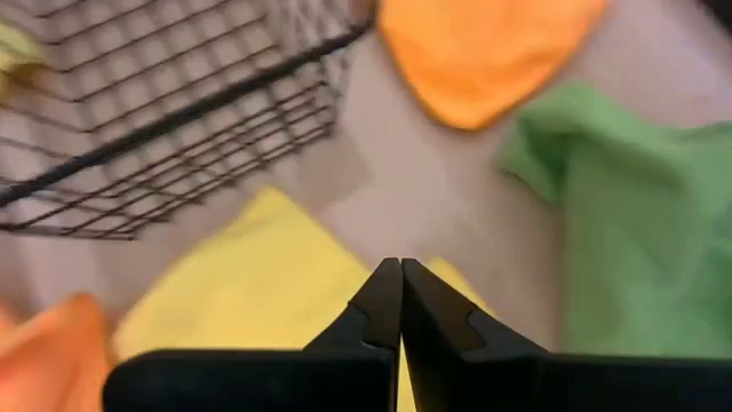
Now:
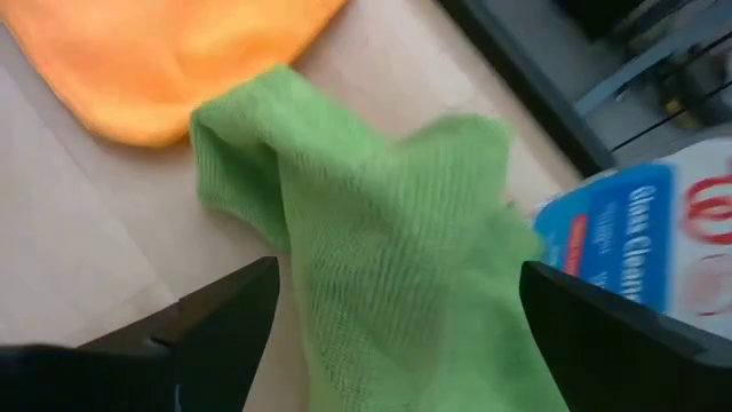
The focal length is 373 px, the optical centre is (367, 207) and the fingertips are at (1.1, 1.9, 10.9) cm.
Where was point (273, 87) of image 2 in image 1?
[581, 96]
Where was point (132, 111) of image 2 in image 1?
[456, 107]
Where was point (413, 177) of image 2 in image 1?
[699, 160]
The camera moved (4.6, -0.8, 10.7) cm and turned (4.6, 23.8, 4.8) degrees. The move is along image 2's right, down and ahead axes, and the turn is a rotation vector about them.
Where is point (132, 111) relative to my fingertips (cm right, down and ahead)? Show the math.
Same point in image 1: (456, 107)
Lens distortion: small
With the camera's turn undone = (456, 107) rotated by (-4.6, -23.8, -4.8) degrees = (291, 139)
Parallax in x = 291 - 132 = 159 px
Pixels from centre = 291 - 367 = -76 px
Depth = (focal length · move right - pixels from centre · move ahead) / parallax = (373 · 4.6 - (-76) · 10.7) / 159 = (1715.8 - (-813.2)) / 159 = 2529 / 159 = 15.9 cm
Right of the camera ≈ -10.2 cm
Down from the camera ≈ -4.1 cm
From the fingertips = (right, down, depth) - fingertips = (-10.2, -4.1, 15.9) - (1.1, 1.9, 10.9) = (-11.3, -6.0, 5.0) cm
Is that point where the fingertips would close? no
